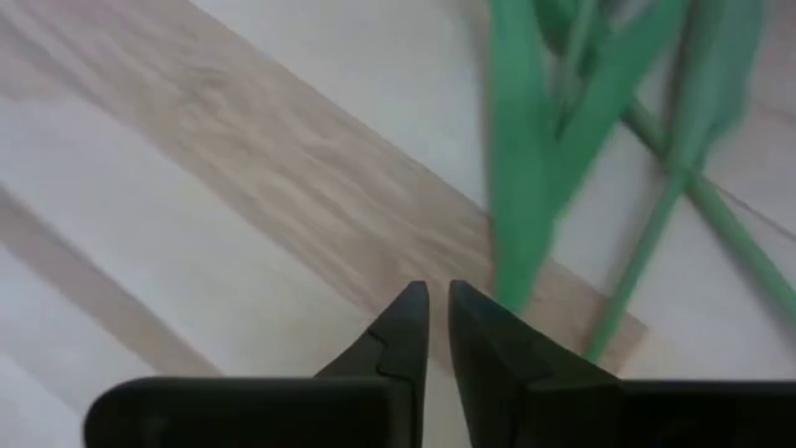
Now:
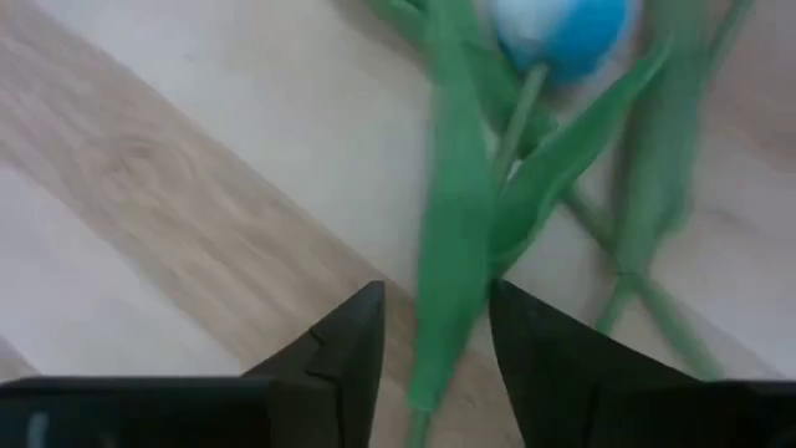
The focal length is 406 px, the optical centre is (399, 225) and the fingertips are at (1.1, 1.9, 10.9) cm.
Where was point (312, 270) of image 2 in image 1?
[383, 186]
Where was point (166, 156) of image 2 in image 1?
[238, 86]
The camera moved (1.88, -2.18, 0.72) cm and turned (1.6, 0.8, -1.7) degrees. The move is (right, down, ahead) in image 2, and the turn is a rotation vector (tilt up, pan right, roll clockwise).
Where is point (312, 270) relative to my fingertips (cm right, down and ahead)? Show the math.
In image 1: (383, 186)
Lens distortion: small
Corrected for the turn = (383, 186) rotated by (-1.6, -0.8, 1.7) degrees = (378, 197)
Disparity in y = 197 − 270 = -73 px
Pixels from centre = 197 − 225 = -28 px
Depth = (focal length × move down − pixels from centre × move ahead) ÷ disparity = (406 × (-2.18) − (-28) × 0.72) ÷ (-73) = (-885.08 − (-20.16)) ÷ (-73) = -864.92 ÷ (-73) = 11.8 cm
Right of the camera = (x − centre x) × depth ÷ focal length = (312 − 399) × 11.8 ÷ 406 = -2.5 cm
Down from the camera = (y − centre y) × depth ÷ focal length = (270 − 225) × 11.8 ÷ 406 = 1.3 cm
From the fingertips = (right, down, depth) − fingertips = (-2.5, 1.3, 11.8) − (1.1, 1.9, 10.9) = (-3.6, -0.6, 0.9) cm
If I closed now, would that point be between the fingertips? maybe
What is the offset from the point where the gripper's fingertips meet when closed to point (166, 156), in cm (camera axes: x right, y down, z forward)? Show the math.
In image 1: (238, 86)
Lens distortion: small
Corrected for the turn = (238, 86) rotated by (-1.6, -0.8, 1.7) degrees = (237, 93)
Disparity in x = 237 − 166 = 71 px
Pixels from centre = 237 − 399 = -162 px
Depth = (focal length × move right − pixels from centre × move ahead) ÷ disparity = (406 × 1.88 − (-162) × 0.72) ÷ 71 = (763.28 − (-116.64)) ÷ 71 = 879.92 ÷ 71 = 12.4 cm
Right of the camera = (x − centre x) × depth ÷ focal length = (166 − 399) × 12.4 ÷ 406 = -7.1 cm
Down from the camera = (y − centre y) × depth ÷ focal length = (156 − 225) × 12.4 ÷ 406 = -2.1 cm
From the fingertips = (right, down, depth) − fingertips = (-7.1, -2.1, 12.4) − (1.1, 1.9, 10.9) = (-8.2, -4.0, 1.5) cm
If I closed now, would that point be between the fingertips? no
